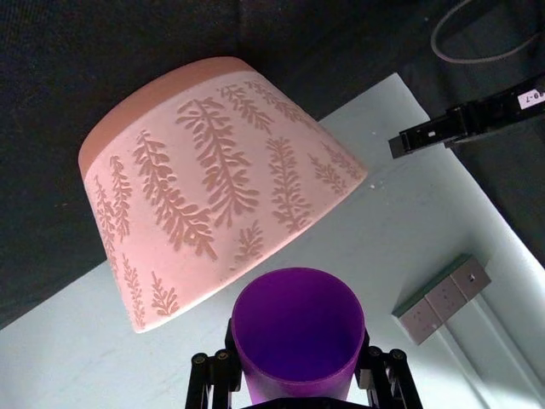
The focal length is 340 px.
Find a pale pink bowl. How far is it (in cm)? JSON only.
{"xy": [205, 196], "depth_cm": 11.1}
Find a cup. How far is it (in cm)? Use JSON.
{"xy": [297, 333], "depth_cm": 16.6}
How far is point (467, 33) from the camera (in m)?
0.707
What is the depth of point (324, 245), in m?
0.840
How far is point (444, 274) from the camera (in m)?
0.865
